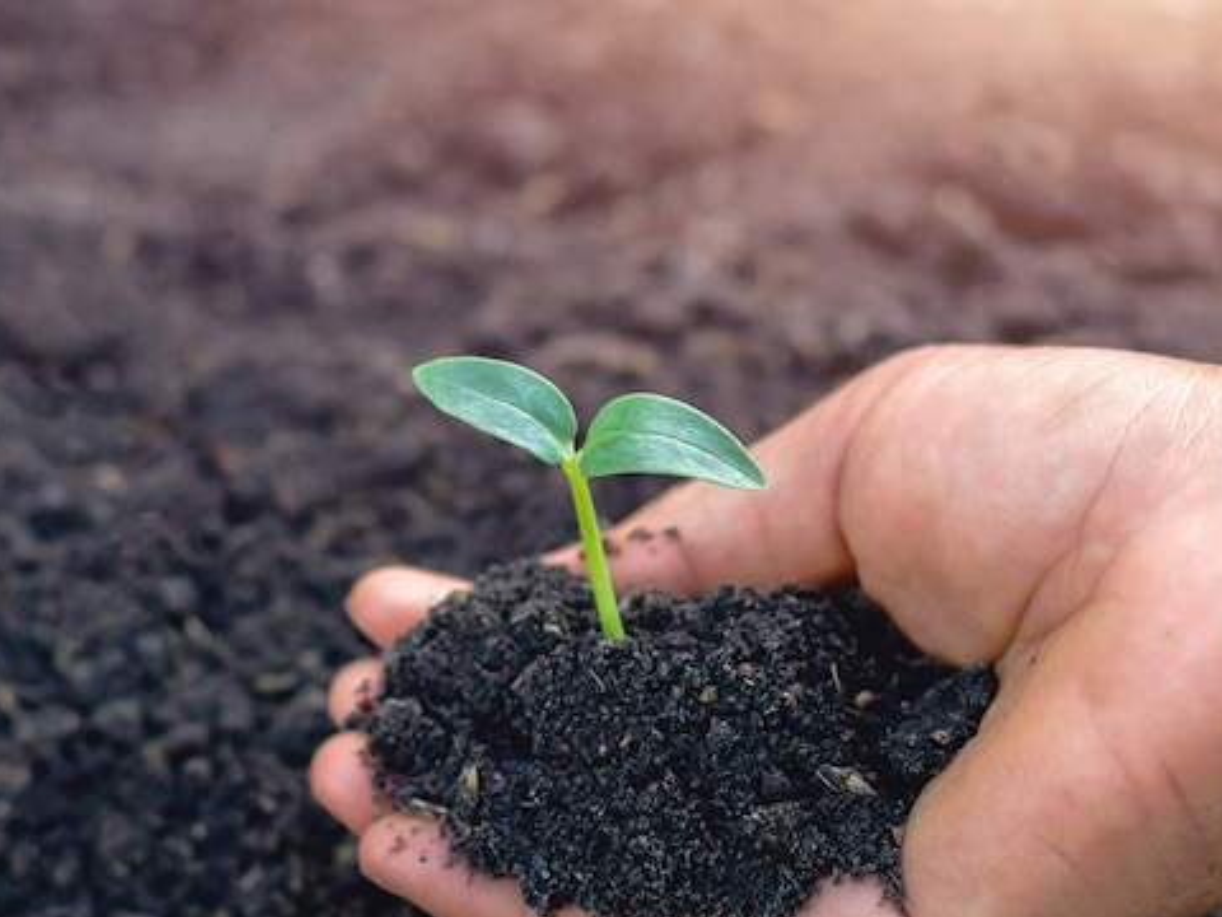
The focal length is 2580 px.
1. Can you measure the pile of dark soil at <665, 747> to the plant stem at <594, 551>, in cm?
Roughly 3.1cm in a straight line.
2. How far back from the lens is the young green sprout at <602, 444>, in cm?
37.4cm or so.
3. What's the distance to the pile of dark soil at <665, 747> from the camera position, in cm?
The pile of dark soil at <665, 747> sits about 38.6cm away.
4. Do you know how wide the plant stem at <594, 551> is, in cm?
I'd put it at 0.3cm.
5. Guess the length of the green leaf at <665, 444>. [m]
I'd say 0.026m.
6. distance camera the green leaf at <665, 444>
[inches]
Depth: 14.6in.
